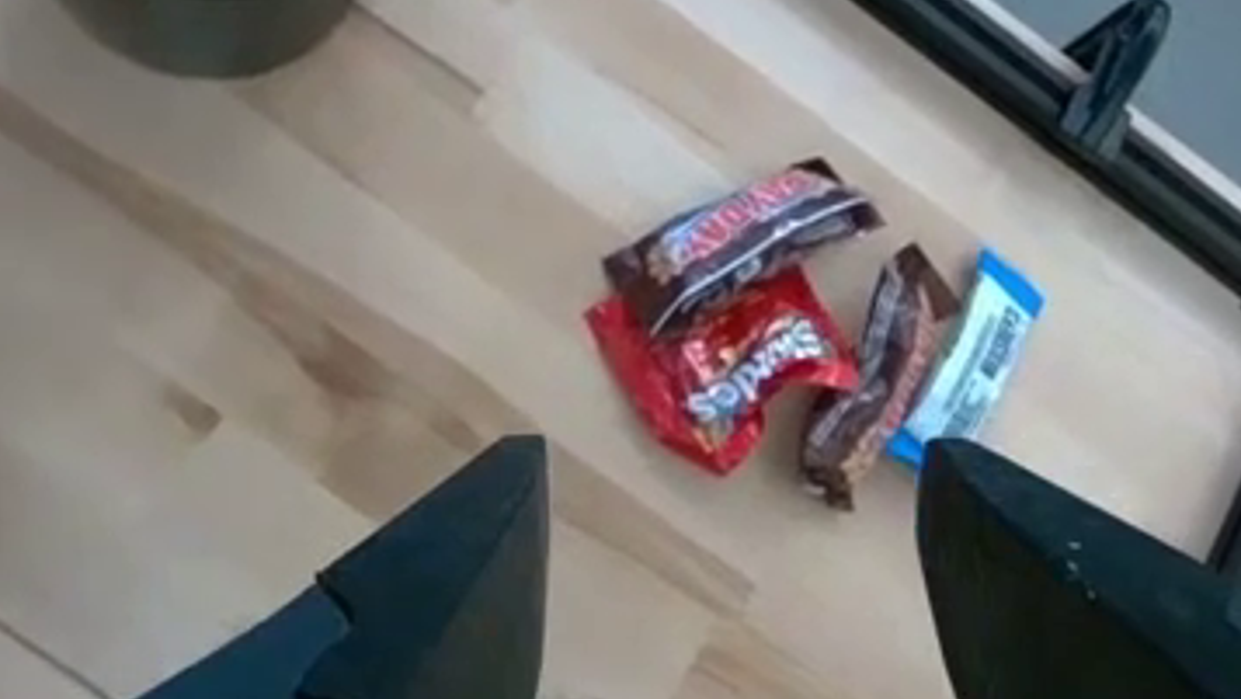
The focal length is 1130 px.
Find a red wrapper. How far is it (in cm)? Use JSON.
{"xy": [707, 373], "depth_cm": 38.8}
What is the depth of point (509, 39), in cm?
41.8
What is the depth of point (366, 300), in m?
0.383
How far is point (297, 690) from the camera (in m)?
0.062
